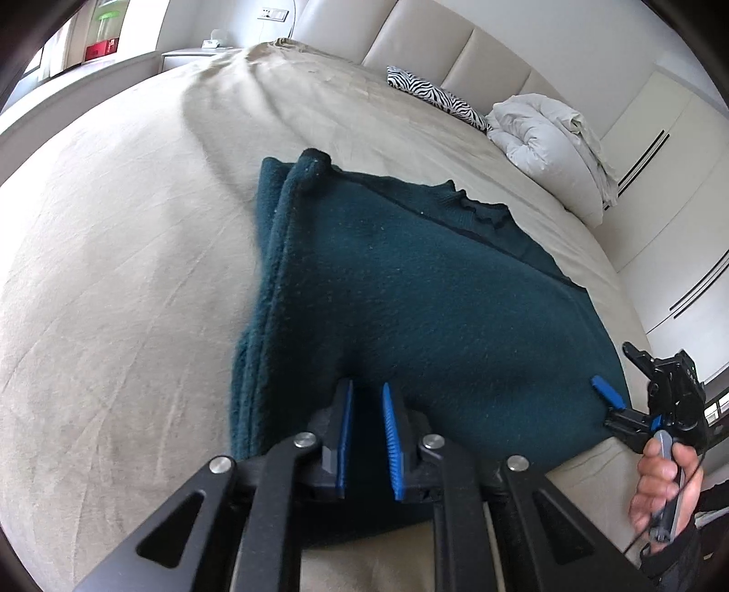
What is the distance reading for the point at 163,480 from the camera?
2.71 inches

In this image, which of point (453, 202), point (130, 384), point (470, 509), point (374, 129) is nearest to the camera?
point (470, 509)

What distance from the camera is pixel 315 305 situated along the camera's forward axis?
0.127m

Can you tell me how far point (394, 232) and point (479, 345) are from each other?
95 mm

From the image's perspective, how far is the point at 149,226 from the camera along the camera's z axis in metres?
0.119

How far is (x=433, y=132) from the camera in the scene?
23.78 inches

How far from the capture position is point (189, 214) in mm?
137

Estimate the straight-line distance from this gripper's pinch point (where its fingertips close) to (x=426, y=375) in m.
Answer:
0.032

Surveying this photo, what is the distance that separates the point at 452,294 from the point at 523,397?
84 millimetres

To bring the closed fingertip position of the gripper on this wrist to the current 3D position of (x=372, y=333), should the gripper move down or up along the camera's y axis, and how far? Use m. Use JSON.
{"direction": "up", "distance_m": 0.025}

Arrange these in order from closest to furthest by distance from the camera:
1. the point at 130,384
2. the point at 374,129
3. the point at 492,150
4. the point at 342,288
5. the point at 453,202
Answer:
the point at 130,384 → the point at 342,288 → the point at 453,202 → the point at 374,129 → the point at 492,150

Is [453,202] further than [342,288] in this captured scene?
Yes

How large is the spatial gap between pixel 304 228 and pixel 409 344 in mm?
86

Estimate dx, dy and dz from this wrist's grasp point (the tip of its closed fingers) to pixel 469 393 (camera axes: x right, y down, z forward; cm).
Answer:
(5.7, 0.9, 1.1)

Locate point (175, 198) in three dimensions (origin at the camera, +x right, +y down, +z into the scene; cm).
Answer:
(-12.2, -7.4, 13.7)

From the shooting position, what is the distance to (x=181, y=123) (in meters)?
0.183

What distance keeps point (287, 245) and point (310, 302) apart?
3.4 cm

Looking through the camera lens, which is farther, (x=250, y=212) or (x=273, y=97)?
(x=273, y=97)

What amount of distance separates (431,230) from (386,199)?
0.044 meters

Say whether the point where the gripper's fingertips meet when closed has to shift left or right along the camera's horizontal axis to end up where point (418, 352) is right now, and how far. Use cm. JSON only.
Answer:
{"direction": "right", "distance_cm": 2.7}

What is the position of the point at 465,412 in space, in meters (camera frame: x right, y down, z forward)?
(0.054, 0.052, 0.136)

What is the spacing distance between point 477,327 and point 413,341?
5.2cm

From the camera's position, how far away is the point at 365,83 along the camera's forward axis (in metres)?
0.792

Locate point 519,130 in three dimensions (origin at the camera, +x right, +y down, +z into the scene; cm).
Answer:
(70.7, -84.5, 92.5)

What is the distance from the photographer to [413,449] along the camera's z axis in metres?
0.074

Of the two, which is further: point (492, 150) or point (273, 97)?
point (492, 150)

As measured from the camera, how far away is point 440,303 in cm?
16.3
